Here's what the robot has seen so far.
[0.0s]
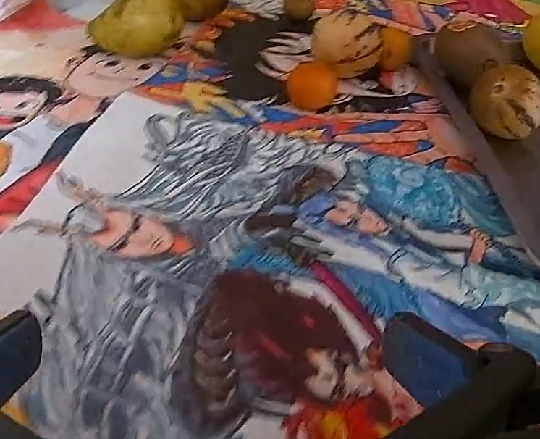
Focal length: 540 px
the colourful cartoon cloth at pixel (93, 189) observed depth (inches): 10.2
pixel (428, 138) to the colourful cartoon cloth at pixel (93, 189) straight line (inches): 8.1
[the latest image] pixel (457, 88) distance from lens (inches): 14.8
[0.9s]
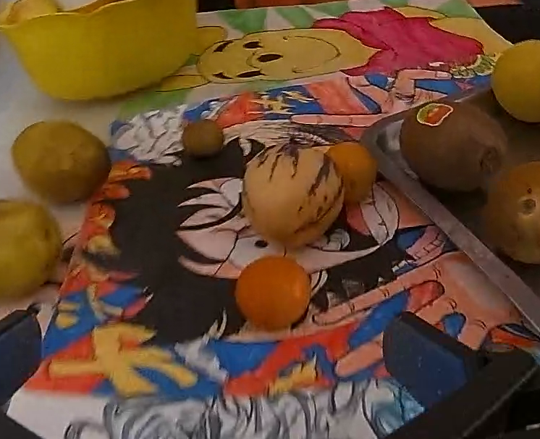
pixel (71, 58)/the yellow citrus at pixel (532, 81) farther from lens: pixel (71, 58)
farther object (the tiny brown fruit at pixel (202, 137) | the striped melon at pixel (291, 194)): tiny brown fruit
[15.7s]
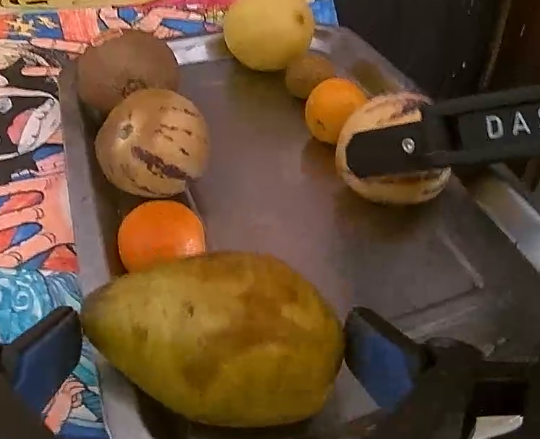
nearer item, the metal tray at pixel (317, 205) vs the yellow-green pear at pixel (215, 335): yellow-green pear
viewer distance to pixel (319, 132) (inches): 10.8
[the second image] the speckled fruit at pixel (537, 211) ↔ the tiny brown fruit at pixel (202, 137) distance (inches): 8.5
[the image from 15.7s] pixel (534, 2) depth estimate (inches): 30.9
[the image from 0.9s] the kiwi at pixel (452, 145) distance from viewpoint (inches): 10.7
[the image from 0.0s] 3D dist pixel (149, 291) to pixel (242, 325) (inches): 1.7
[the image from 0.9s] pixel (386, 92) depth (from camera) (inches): 15.2
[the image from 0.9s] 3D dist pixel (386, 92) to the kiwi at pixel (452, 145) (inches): 5.0
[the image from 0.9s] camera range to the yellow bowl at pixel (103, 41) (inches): 15.6
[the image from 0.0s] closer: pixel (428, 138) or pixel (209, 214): pixel (209, 214)
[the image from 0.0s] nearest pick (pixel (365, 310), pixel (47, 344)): pixel (47, 344)
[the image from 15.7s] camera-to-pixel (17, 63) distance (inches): 13.2
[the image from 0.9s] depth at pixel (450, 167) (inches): 10.8
